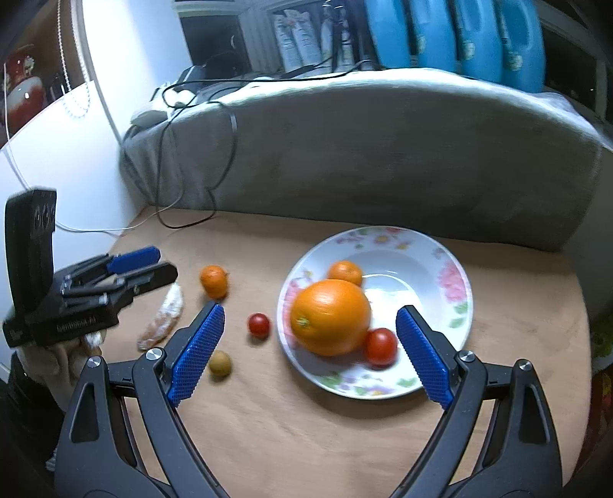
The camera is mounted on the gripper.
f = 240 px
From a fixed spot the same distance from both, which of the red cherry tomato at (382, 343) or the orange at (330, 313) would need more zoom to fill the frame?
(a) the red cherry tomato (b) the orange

(a) the red cherry tomato

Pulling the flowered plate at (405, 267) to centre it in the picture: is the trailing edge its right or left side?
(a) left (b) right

(b) right

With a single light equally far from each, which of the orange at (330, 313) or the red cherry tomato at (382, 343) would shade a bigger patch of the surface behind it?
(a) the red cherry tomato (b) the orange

(b) the orange

